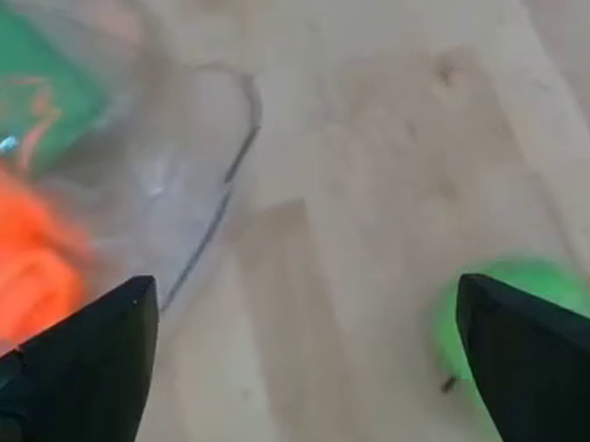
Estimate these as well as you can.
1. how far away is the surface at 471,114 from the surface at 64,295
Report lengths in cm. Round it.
Estimated: 26 centimeters.
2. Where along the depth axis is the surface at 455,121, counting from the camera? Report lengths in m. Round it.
That's 0.36 meters.
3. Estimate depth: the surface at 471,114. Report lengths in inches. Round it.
The camera is 14 inches from the surface at 471,114.
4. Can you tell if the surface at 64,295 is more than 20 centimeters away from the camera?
yes
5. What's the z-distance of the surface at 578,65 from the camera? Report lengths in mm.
Roughly 377 millimeters.
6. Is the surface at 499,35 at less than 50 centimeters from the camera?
yes
